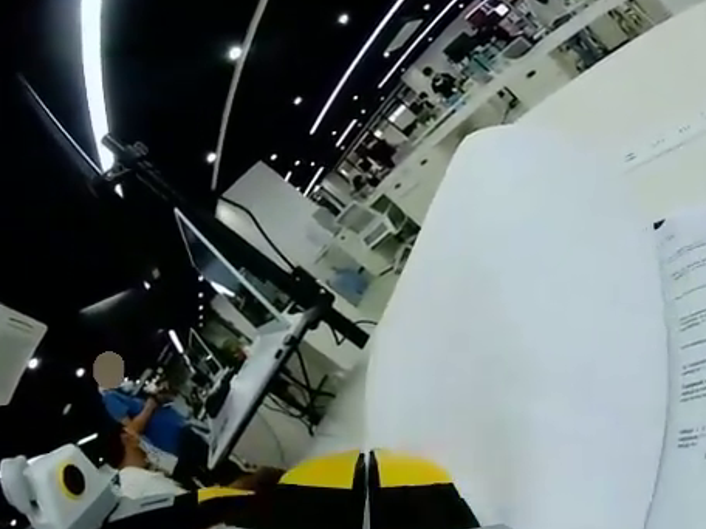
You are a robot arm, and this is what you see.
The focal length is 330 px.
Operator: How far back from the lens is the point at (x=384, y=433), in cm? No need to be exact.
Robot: about 31 cm
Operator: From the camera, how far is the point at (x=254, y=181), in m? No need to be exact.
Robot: about 4.81 m
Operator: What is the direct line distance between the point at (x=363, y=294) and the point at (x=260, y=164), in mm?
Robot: about 2740 mm
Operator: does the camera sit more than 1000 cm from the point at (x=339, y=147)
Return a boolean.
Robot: false
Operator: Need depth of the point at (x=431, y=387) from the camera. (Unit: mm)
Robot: about 308 mm
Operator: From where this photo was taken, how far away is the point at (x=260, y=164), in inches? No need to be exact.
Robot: about 195 in
